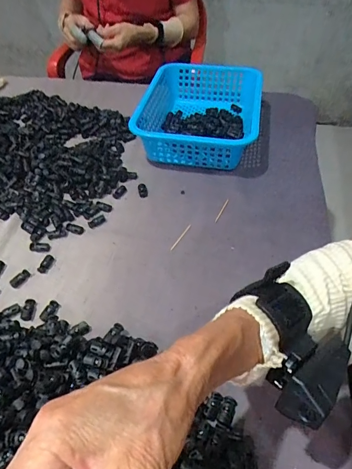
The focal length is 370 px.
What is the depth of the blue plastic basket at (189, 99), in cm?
70.7
